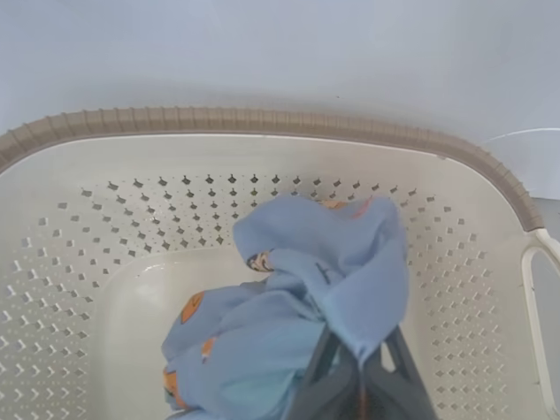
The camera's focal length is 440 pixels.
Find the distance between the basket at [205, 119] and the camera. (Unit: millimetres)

231 millimetres

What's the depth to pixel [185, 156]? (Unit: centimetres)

23.9 centimetres

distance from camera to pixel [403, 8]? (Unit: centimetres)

17.3 centimetres

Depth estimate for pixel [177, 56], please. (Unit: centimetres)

20.7 centimetres

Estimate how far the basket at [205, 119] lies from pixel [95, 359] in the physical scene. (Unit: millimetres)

186 millimetres

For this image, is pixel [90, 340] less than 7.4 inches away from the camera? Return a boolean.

false

